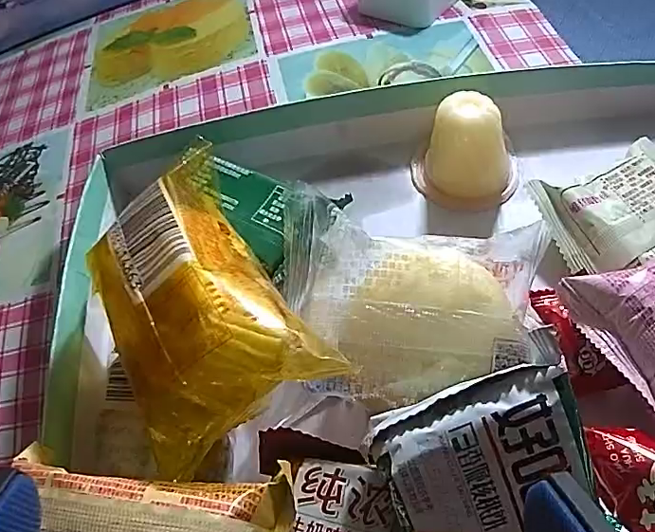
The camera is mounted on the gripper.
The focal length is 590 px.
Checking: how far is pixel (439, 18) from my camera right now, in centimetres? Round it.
about 32 centimetres
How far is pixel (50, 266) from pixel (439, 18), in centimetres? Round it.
about 26 centimetres
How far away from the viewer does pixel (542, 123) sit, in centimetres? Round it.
about 26 centimetres
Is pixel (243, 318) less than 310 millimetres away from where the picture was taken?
yes
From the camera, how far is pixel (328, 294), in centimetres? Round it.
about 18 centimetres
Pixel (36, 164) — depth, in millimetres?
about 308 millimetres
